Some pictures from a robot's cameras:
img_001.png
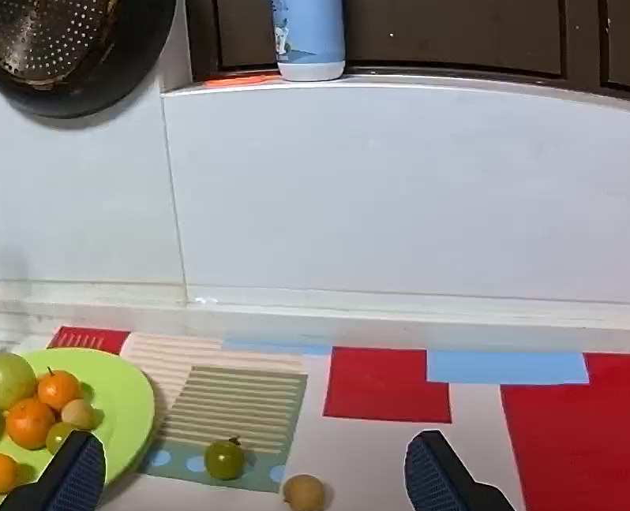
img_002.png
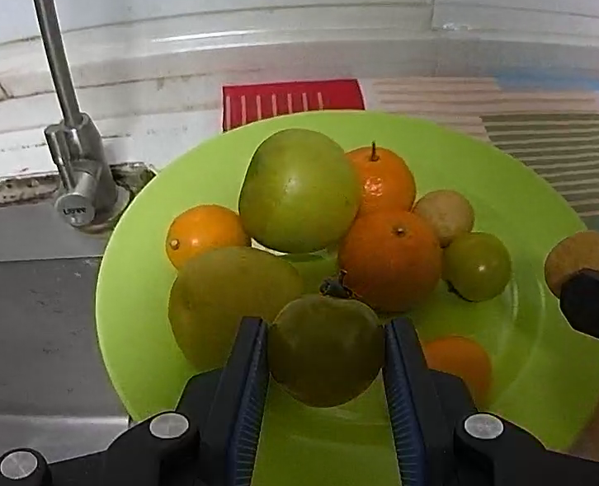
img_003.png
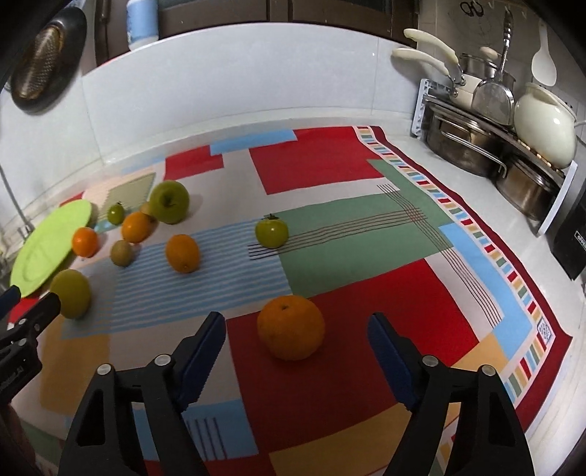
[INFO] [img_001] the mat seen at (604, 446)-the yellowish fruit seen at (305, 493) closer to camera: the yellowish fruit
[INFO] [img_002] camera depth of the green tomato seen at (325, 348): 110 mm
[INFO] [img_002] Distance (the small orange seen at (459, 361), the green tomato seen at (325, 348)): 68 mm
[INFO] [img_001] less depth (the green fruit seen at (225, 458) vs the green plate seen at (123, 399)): the green fruit
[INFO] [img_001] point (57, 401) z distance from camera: 337 mm
